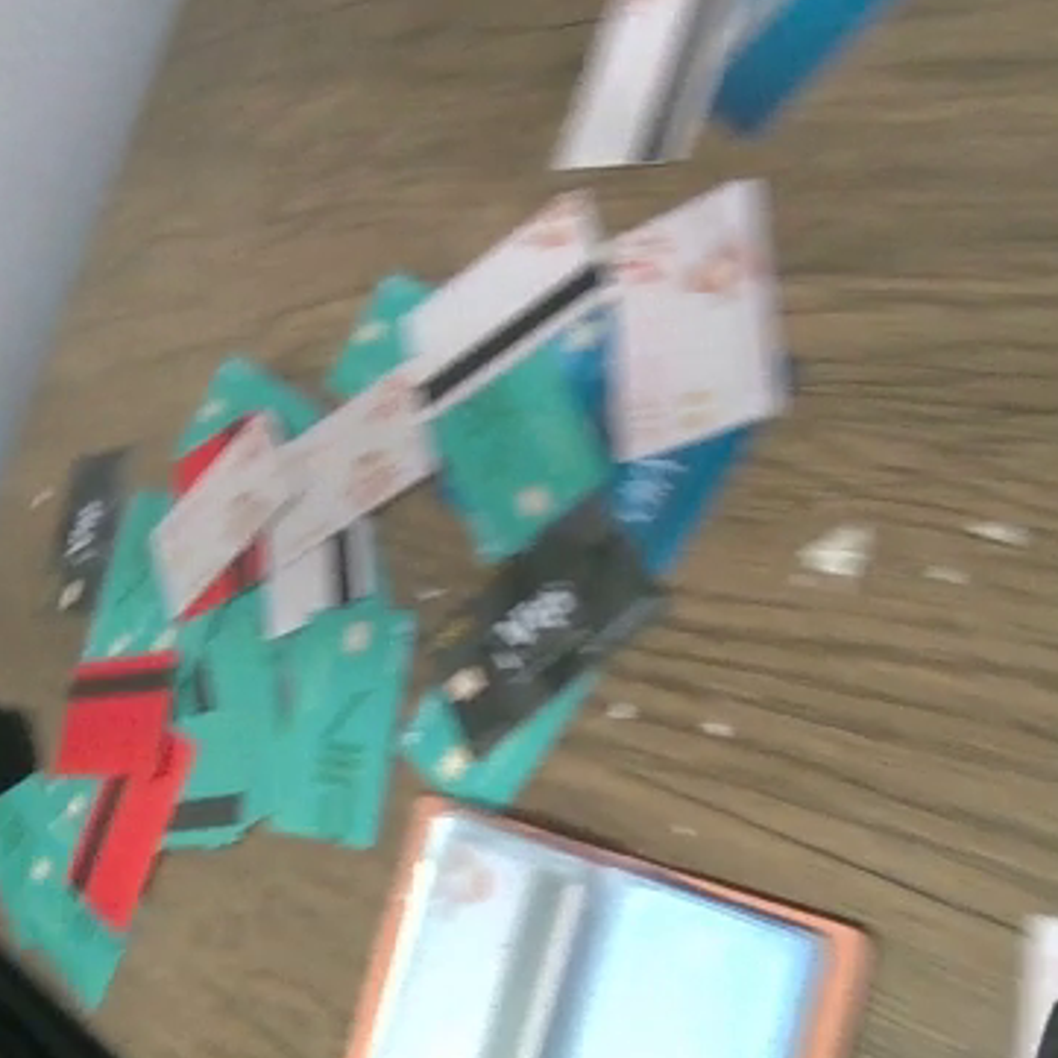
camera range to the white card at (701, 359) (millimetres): 359
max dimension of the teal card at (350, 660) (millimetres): 89
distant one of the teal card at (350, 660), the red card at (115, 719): red card
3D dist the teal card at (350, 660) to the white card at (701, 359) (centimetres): 16.6
